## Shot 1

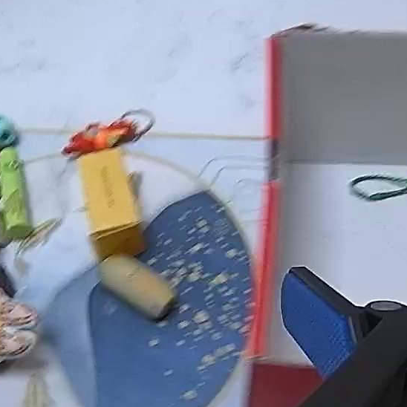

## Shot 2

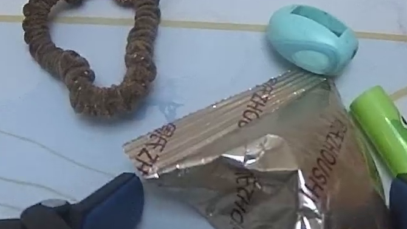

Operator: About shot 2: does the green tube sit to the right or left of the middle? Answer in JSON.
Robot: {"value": "right"}
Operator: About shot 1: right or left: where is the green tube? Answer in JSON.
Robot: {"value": "left"}
